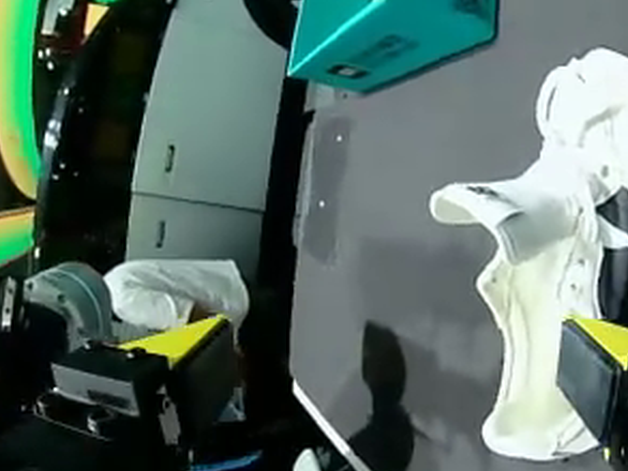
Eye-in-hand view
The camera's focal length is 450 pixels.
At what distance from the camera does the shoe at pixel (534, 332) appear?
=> 26.9 cm.
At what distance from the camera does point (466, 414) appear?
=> 45.0 cm.
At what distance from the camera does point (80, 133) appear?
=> 238.5 cm.
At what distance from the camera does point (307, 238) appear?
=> 99.0 cm.
